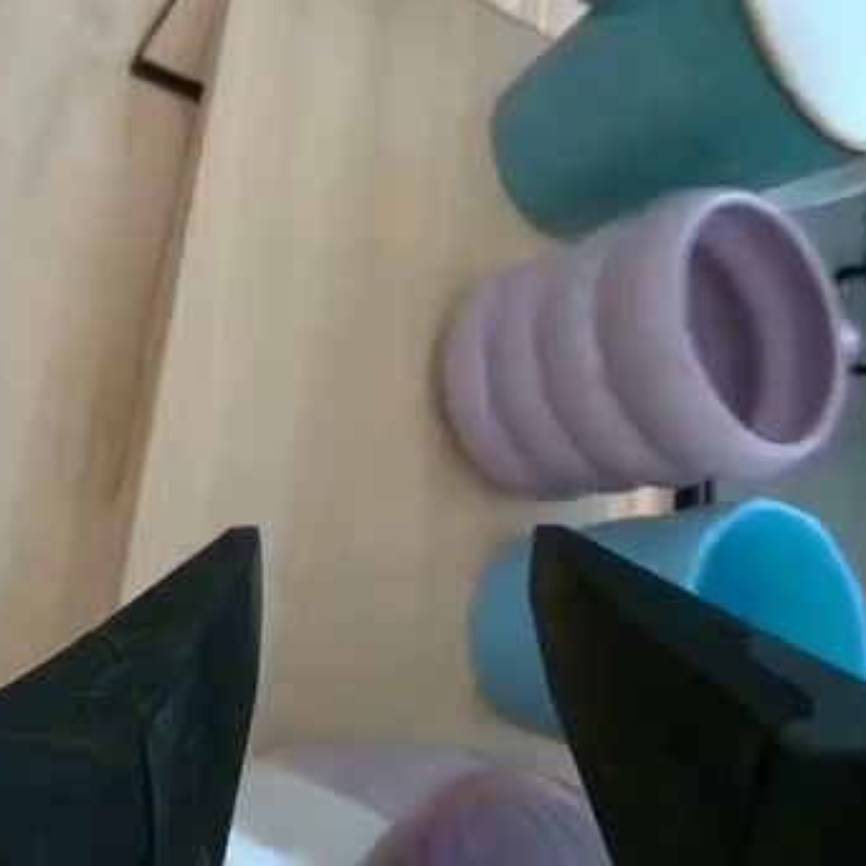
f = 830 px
The actual distance between the lavender mug at (652, 350) and the green mug at (725, 82) is close to 9.5cm.
The lavender mug at (652, 350) lies at roughly 21.9cm from the camera.
Edge to edge, the lavender mug at (652, 350) spans 8.0cm.
